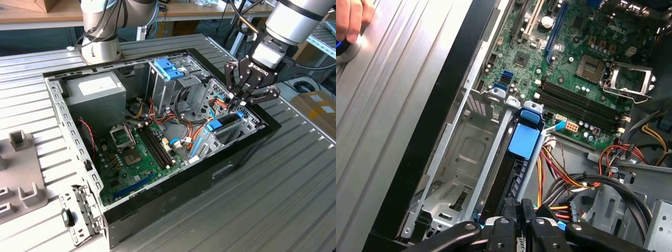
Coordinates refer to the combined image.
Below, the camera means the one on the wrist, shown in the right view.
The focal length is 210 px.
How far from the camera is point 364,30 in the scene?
0.344m

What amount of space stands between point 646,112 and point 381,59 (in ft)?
1.498

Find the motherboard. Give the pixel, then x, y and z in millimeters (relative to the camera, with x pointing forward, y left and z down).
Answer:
[582, 63], at (344, -132, -109)

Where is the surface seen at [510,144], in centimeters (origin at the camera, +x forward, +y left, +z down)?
(18.3, -0.6, 1.4)

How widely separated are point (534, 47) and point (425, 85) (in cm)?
19.1

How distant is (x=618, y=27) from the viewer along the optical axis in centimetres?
35.5

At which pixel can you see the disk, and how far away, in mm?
(517,168), 187 mm

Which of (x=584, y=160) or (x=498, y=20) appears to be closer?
(x=498, y=20)

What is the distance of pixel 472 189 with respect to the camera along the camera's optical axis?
32.0 cm

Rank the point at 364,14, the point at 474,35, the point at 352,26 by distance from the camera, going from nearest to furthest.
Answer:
the point at 474,35
the point at 352,26
the point at 364,14

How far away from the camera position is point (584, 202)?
33.9 cm

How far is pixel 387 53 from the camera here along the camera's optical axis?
0.344 meters

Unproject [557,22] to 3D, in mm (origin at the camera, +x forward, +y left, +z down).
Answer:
(346, -90, -179)

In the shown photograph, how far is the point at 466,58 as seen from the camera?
0.170m

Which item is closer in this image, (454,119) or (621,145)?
(454,119)

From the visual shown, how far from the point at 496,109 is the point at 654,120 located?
0.266 m

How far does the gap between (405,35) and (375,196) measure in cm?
26.9

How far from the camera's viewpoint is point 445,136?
17.1cm

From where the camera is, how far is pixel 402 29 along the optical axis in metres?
0.349
